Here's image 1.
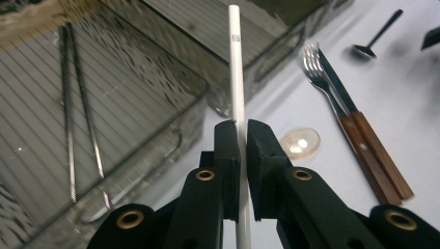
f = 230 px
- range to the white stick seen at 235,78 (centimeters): 12.2
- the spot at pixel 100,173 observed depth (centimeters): 19.9
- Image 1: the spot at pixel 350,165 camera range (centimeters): 23.4
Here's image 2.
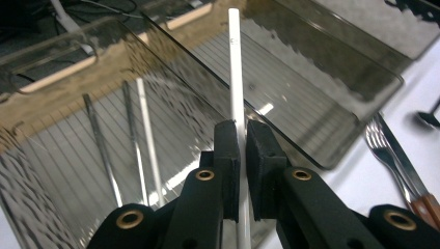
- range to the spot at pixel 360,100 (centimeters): 27.8
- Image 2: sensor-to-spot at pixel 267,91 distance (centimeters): 30.3
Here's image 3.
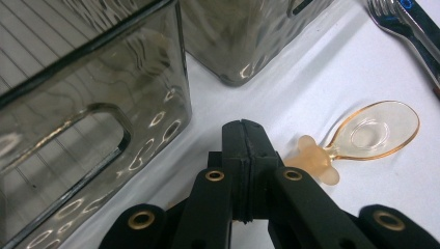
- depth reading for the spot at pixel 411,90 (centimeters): 14.6
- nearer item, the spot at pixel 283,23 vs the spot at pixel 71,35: spot at pixel 283,23
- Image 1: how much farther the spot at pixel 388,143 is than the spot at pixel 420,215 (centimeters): 3.7
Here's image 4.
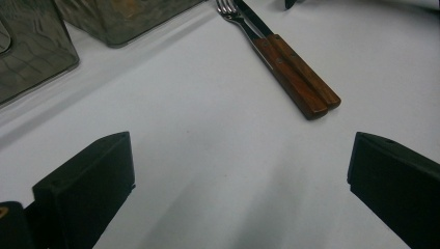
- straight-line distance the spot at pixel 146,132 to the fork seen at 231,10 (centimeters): 18.7
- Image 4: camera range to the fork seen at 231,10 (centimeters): 26.2
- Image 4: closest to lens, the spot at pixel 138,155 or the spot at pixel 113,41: spot at pixel 138,155
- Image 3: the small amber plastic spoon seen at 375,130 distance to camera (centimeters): 13.4
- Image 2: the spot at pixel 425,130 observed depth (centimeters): 30.0
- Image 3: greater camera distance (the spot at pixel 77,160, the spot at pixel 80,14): spot at pixel 80,14
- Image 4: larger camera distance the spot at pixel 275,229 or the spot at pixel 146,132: spot at pixel 146,132
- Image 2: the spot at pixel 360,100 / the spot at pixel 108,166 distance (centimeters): 30.4
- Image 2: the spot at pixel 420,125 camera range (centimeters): 30.3
